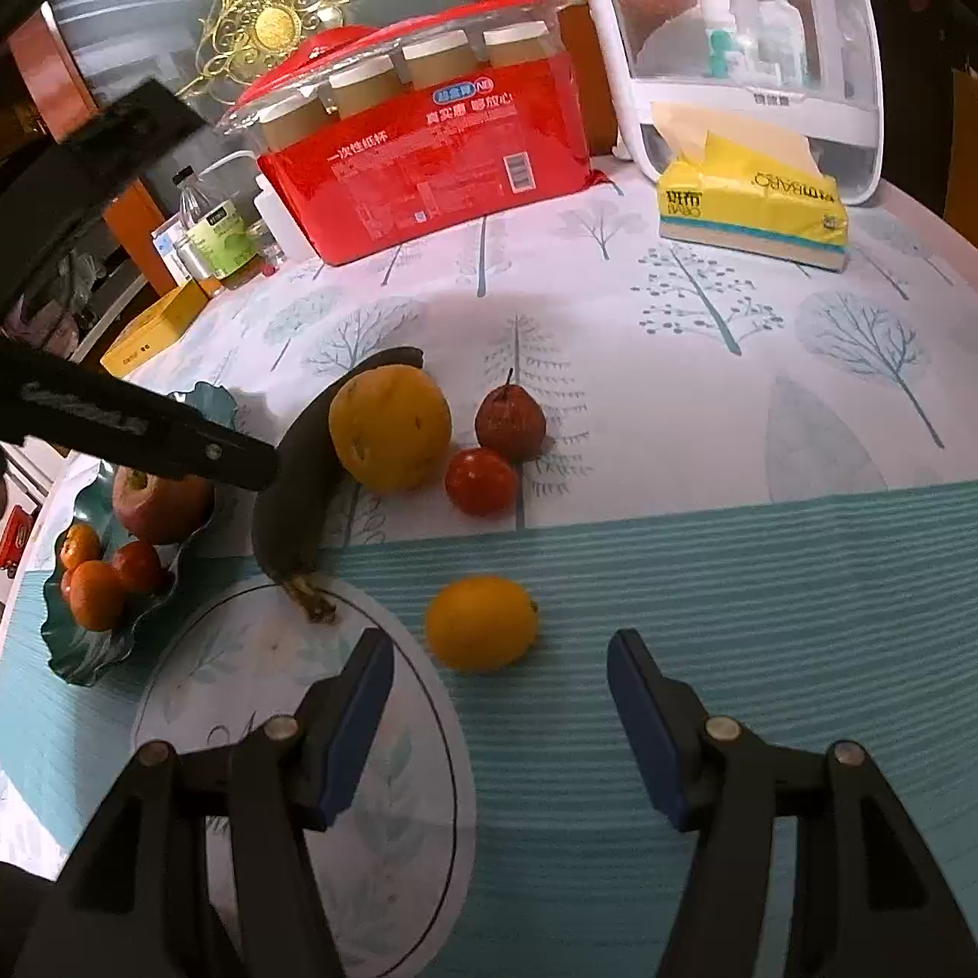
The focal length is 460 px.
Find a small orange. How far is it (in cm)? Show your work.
Location: (481, 620)
Endpoints: (427, 642), (535, 604)
Apparent size = √((535 − 427)² + (642 − 604)²) = 114 px
Physical size ≈ 3.7 cm
Depth = focal length × physical size ÷ apparent size = 460 × 3.7 ÷ 114 = 14.9 cm
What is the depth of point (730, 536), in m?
0.155
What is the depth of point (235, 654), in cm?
18.6
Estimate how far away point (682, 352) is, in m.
0.210
